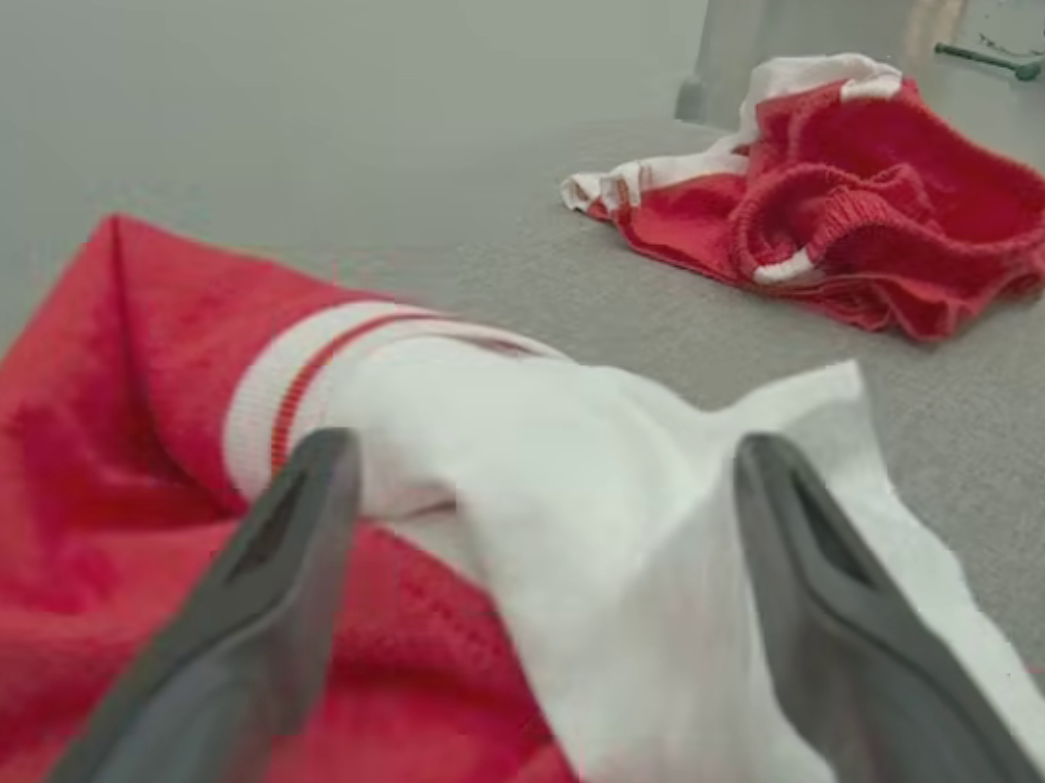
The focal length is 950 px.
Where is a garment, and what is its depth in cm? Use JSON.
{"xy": [847, 208], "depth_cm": 33.0}
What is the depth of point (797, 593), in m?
0.084
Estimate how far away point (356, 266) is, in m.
0.366
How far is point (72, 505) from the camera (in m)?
0.139
